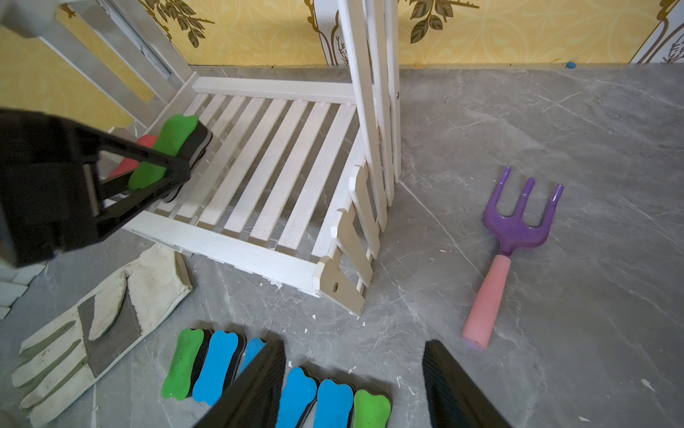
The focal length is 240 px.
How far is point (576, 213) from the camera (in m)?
0.303
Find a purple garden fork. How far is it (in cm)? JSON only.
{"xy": [516, 235], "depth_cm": 29.6}
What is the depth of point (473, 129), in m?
0.388
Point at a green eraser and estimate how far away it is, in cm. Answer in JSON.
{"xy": [371, 406], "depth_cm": 24.2}
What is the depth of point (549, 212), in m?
0.304
